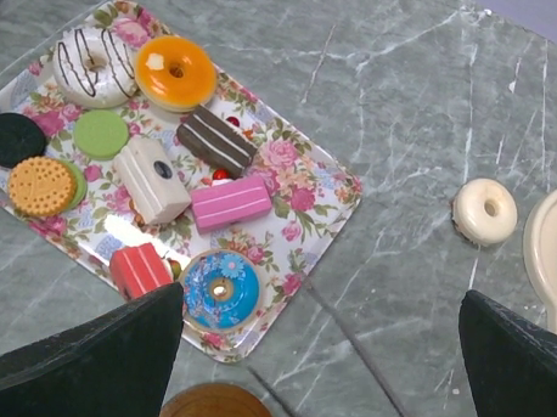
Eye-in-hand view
Q: If you push the orange doughnut at (x=174, y=68) sideways from its left side, as seen from the camera, does it move toward the gripper or away from the gripper?
A: toward the gripper
Q: To bring the orange doughnut at (x=174, y=68) within the gripper's grasp, should the gripper travel toward the camera image's left side?
A: yes
Q: If the robot shifts sideways to the camera's right, does it go away from or toward the white doughnut at (x=90, y=62)?
A: away from
